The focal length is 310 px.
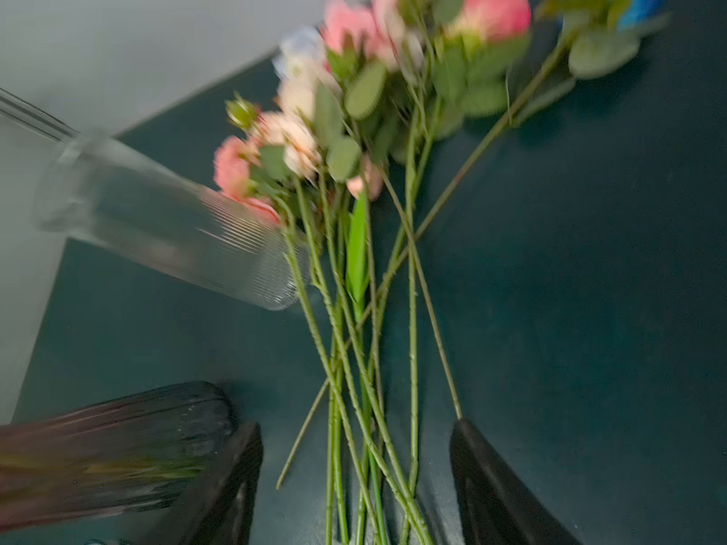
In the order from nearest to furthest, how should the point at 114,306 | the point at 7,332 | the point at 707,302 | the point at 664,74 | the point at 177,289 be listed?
1. the point at 707,302
2. the point at 664,74
3. the point at 177,289
4. the point at 114,306
5. the point at 7,332

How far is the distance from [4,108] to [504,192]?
3.024 ft

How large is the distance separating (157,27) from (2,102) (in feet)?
1.284

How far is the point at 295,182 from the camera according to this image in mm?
315

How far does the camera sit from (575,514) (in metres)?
0.204

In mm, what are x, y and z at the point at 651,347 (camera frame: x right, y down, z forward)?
(190, 46, 214)

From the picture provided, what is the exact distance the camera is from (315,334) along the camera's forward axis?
0.981 ft

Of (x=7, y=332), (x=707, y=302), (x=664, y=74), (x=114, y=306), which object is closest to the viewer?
(x=707, y=302)

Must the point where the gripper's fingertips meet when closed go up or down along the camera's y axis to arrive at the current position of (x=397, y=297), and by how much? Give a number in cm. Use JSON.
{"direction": "up", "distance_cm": 2.8}

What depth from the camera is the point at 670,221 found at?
0.753 ft

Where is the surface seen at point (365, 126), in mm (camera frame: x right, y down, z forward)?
(1, -133, 295)

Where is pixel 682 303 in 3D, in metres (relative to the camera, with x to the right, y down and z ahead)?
(0.210, 0.019, 0.214)

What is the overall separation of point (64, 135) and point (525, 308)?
0.956m

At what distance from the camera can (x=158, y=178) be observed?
0.226m

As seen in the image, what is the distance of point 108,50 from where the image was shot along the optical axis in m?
0.525

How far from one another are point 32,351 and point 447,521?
29.94 inches

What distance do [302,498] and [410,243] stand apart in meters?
0.238

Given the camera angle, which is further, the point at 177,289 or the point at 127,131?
the point at 127,131

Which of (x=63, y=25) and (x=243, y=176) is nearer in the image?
(x=243, y=176)

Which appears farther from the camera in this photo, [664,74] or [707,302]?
[664,74]

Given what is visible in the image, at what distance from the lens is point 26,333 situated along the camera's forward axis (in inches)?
22.57

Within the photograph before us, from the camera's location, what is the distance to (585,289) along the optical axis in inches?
9.35

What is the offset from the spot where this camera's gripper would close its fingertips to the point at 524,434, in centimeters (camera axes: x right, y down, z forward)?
(11.8, 5.8, 13.0)

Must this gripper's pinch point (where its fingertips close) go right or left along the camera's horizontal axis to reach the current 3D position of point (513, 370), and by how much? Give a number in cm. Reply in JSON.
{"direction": "right", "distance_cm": 11.8}

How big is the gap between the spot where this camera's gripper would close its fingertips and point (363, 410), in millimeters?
184

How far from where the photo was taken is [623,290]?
0.749 ft

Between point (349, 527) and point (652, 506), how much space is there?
0.202 m
